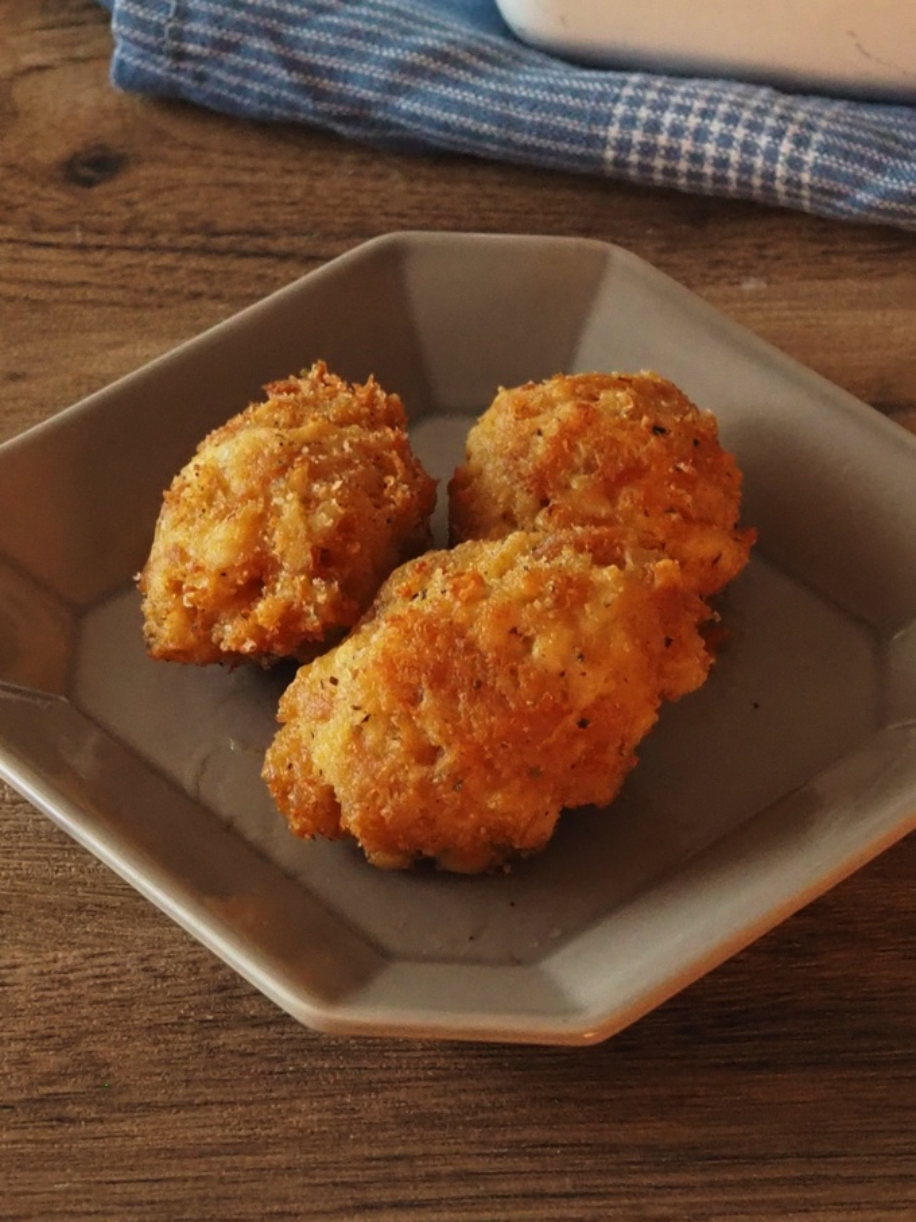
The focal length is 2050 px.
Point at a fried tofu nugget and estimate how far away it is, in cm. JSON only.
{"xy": [486, 697], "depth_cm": 28.6}
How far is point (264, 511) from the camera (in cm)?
31.6
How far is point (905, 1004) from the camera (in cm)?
29.6
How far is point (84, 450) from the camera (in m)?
0.35
